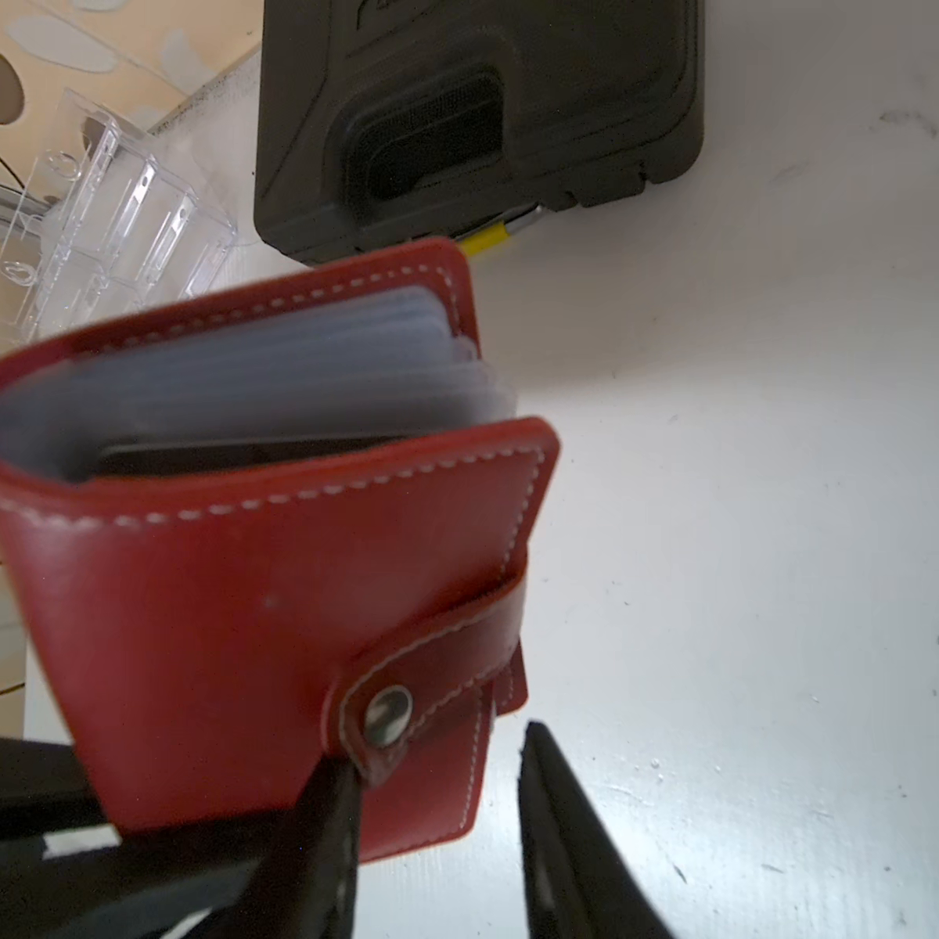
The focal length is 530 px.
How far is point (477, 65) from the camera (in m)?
0.223
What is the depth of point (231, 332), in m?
0.071
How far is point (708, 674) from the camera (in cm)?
21.9
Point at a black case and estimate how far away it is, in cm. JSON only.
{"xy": [483, 106], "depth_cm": 23.4}
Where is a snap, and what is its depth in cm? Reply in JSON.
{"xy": [386, 717], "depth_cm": 8.2}
